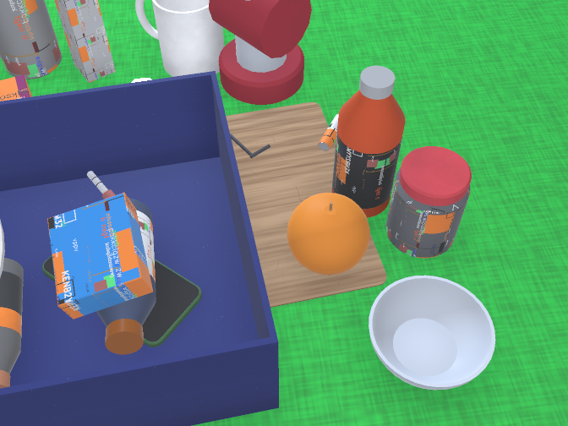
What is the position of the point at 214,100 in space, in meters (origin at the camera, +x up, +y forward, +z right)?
(0.113, 0.664, -0.070)

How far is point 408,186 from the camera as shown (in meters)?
0.595

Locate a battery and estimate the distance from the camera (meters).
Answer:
(329,135), 0.744 meters

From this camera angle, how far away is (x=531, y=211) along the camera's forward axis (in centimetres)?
69.7

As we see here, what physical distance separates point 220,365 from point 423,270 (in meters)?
0.257

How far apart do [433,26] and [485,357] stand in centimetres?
49.7

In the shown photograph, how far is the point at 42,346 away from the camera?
595 millimetres

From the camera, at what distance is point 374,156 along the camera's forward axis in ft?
2.025

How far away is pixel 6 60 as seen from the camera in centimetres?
80.2

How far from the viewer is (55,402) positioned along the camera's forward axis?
470 millimetres

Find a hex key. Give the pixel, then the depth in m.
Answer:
[247,150], 0.744 m

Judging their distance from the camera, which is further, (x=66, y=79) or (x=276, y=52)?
(x=66, y=79)

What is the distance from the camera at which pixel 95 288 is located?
0.514m

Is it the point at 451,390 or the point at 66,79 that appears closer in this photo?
the point at 451,390

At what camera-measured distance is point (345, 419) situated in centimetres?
55.9

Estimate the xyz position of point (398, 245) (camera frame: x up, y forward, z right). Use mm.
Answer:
(-32, 656, 113)

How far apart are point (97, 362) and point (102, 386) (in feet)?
0.413

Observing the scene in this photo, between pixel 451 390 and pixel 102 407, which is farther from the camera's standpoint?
pixel 451 390

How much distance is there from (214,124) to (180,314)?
208 millimetres

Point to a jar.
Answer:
[428, 201]
